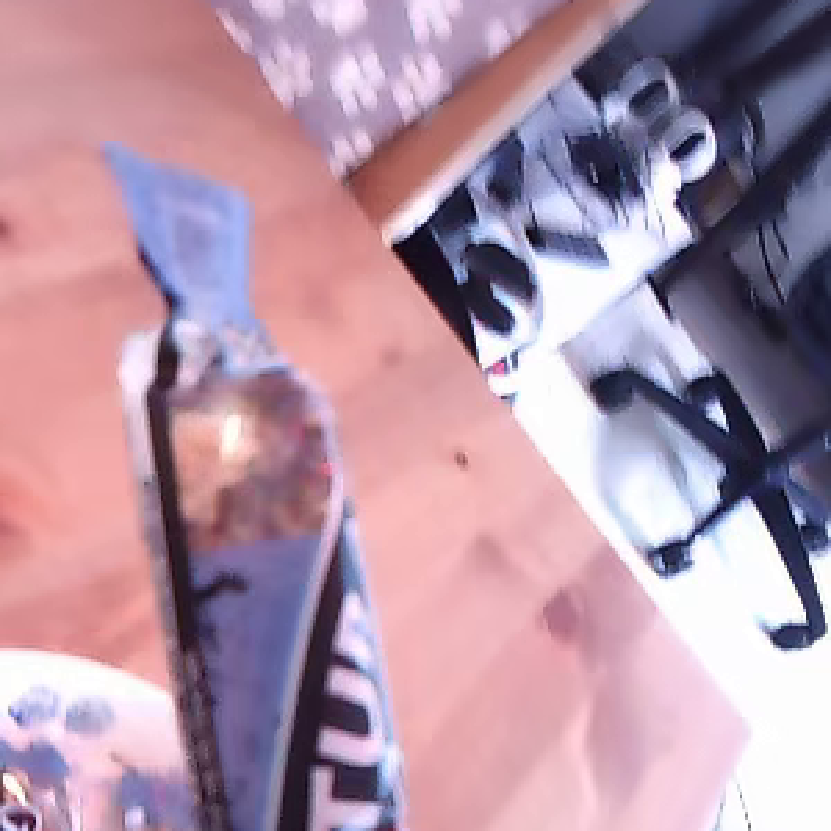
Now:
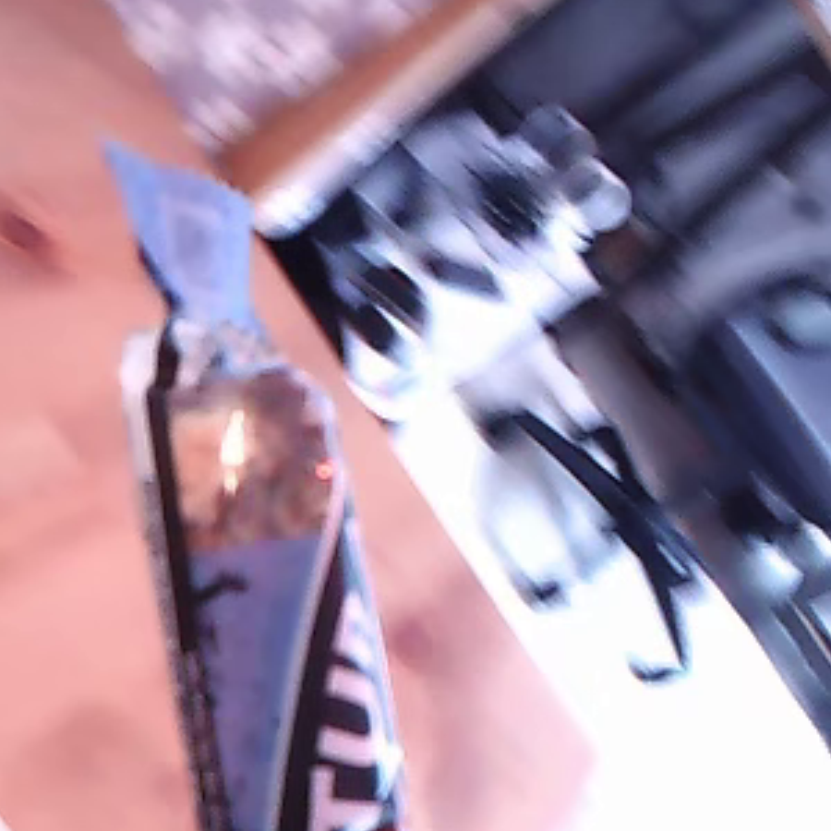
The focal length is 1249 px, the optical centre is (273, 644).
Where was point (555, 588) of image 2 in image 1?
[677, 552]
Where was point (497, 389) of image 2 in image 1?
[603, 349]
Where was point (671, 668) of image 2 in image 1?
[798, 625]
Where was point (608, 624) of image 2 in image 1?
[735, 586]
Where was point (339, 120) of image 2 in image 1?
[467, 143]
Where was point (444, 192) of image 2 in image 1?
[543, 163]
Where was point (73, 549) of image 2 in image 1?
hidden
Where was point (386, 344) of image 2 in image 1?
[502, 323]
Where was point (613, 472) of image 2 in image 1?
[723, 425]
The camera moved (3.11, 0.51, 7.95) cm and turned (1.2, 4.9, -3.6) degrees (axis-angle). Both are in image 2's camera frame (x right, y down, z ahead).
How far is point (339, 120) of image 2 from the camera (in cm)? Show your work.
Match in image 1: (467, 143)
Lens distortion: small
Without the rotation = (467, 143) rotated by (-1.2, -4.9, 3.6) degrees = (387, 188)
Shift in y = 188 - 120 = 68 px
Pixels from centre = 188 - 644 = -456 px
Depth = (focal length × move down - pixels from centre × move ahead) / shift = (1249 × 0.51 - (-456) × 7.95) / 68 = (636.99 - (-3625.2)) / 68 = 4262.19 / 68 = 62.7 cm
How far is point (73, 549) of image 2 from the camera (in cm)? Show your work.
Match in image 1: hidden, so can't triangulate
Depth ≈ 42.4 cm
